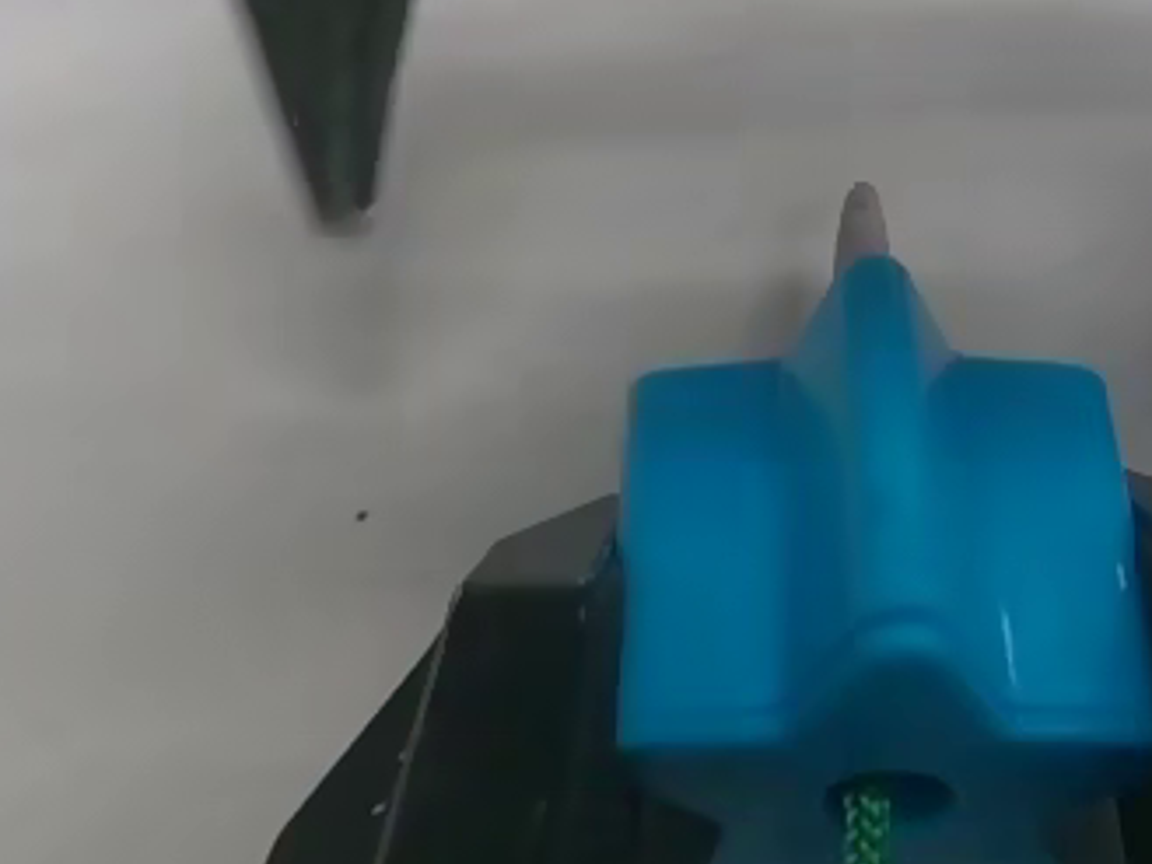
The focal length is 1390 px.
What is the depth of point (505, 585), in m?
0.075
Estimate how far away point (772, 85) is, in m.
0.145
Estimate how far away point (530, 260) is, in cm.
12.8
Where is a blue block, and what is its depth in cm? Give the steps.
Position in the image: (877, 519)
Endpoints: (628, 575), (1136, 575)
Size in the image = 1136 - 628 = 508 px
Actual size ≈ 2.9 cm
Depth = focal length * actual size / size in the image = 1390 * 2.9 / 508 = 7.9 cm
